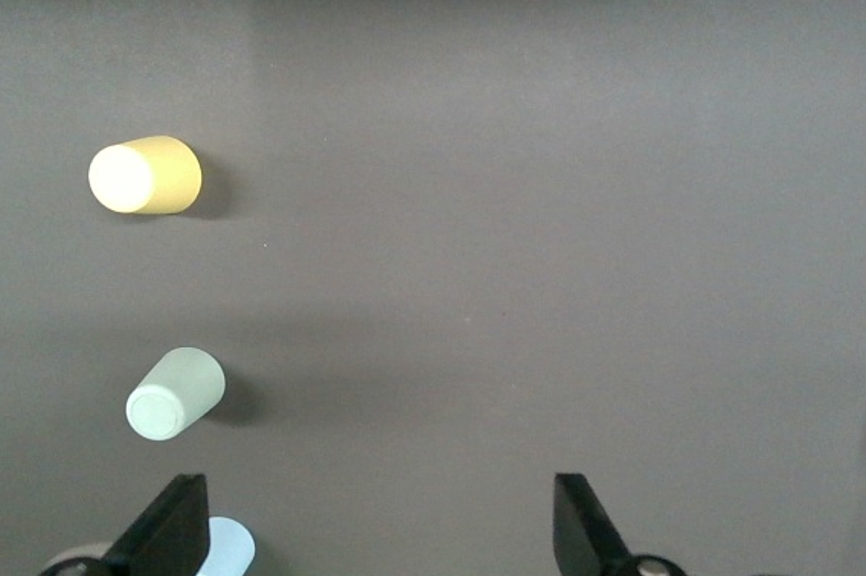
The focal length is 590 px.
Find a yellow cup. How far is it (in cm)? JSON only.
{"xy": [148, 174], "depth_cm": 49.9}
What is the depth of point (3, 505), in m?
0.672
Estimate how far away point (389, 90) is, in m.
0.552
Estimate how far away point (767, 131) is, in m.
0.548
